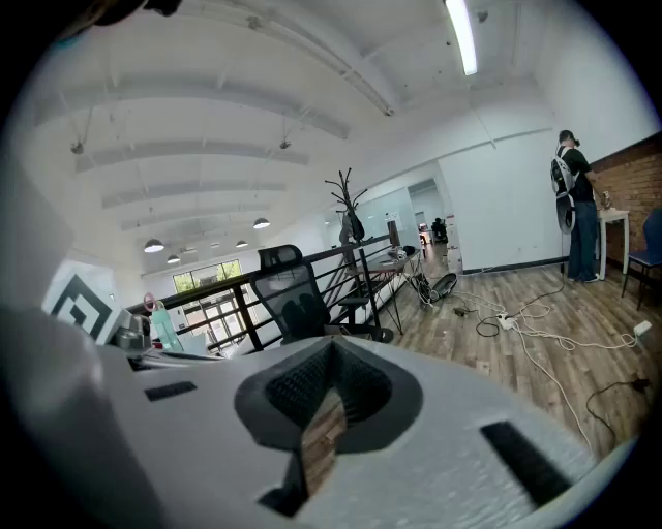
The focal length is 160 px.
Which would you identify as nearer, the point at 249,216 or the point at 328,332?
the point at 328,332

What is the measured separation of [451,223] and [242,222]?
6344mm

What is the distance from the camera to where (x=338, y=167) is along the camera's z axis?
3.571m

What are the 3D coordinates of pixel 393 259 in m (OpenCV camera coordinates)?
(0.664, 0.001, 1.614)

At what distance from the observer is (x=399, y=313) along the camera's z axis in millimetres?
1889

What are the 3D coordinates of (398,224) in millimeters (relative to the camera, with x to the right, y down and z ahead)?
(2033, -1068, 4474)

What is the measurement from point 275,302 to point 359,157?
11.662 ft

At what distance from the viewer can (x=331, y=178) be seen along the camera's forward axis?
3794 mm

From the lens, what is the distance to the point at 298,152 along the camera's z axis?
135.69 inches

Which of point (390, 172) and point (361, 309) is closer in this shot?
point (361, 309)

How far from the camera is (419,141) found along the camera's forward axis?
7.407 feet

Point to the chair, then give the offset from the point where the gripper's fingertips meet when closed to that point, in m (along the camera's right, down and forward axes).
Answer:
(292, 302), offset (-0.263, 0.236, 0.916)

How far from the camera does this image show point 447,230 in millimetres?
3330

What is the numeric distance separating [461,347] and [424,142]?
10.527ft

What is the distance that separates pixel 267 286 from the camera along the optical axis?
0.946m

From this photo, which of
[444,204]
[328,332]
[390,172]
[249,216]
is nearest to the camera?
[328,332]

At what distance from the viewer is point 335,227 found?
16.949ft

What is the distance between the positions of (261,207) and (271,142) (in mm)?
2595
